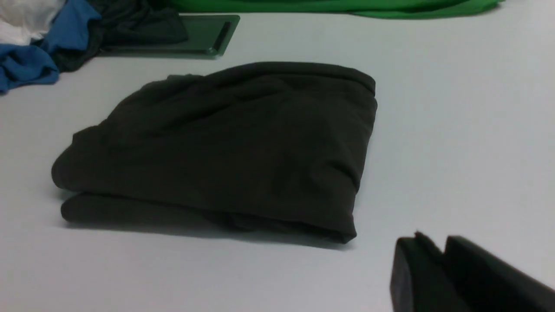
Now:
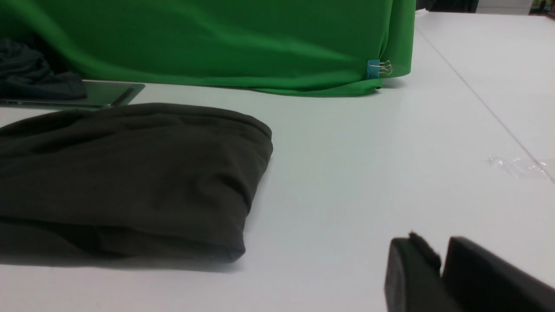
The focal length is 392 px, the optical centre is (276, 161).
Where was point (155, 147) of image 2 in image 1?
[267, 125]
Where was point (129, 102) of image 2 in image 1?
[228, 44]
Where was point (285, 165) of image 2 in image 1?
[389, 124]
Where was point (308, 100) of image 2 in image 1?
[414, 26]
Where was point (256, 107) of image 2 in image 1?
[358, 39]
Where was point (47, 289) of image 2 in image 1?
[199, 259]
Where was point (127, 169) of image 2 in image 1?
[246, 153]
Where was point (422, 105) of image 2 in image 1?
[552, 28]
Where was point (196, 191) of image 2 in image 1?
[310, 179]
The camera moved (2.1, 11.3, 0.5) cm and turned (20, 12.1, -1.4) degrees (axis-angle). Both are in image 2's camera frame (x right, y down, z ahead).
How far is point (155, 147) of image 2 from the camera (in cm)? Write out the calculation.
In image 1: (267, 125)
Lens distortion: small
With the camera's turn undone = (267, 125) rotated by (-20, -12.1, 1.4) degrees = (179, 264)
Disparity in y = 264 - 147 = 117 px
Pixels from centre = 264 - 161 = 103 px
Depth = (focal length * move down - pixels from centre * move ahead) / disparity = (392 * 11.3 - 103 * 0.5) / 117 = (4429.6 - 51.5) / 117 = 4378.1 / 117 = 37.4 cm
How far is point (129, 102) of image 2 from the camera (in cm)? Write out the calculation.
In image 1: (228, 44)
Lens distortion: small
With the camera's turn undone = (228, 44) rotated by (-20, -12.1, 1.4) degrees = (145, 180)
Disparity in y = 180 - 102 = 78 px
Pixels from centre = 180 - 161 = 19 px
Depth = (focal length * move down - pixels from centre * move ahead) / disparity = (392 * 11.3 - 19 * 0.5) / 78 = (4429.6 - 9.5) / 78 = 4420.1 / 78 = 56.7 cm
